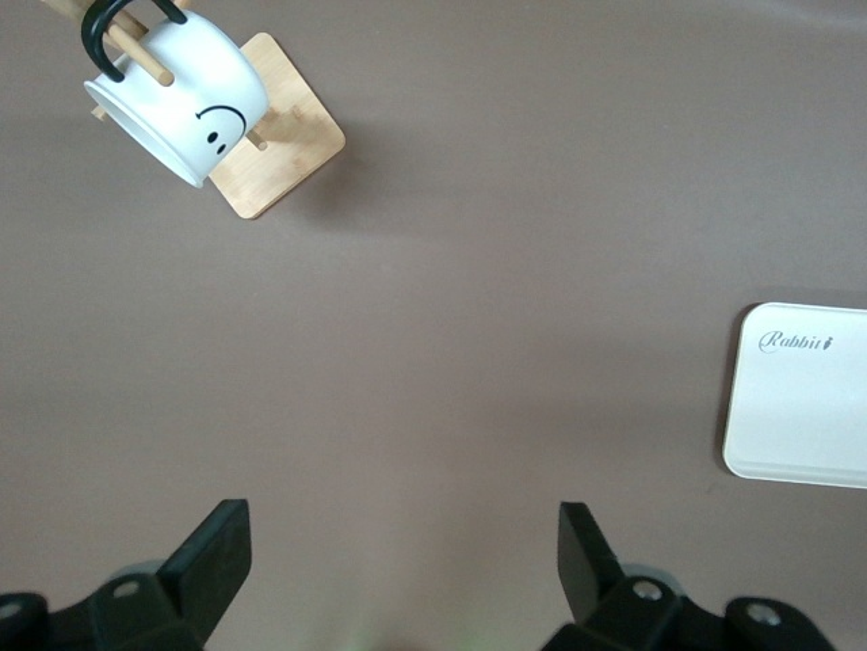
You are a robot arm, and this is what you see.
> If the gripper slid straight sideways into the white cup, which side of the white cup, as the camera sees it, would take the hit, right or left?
right
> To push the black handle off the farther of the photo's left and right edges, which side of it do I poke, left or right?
left
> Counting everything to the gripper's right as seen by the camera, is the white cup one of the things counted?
no
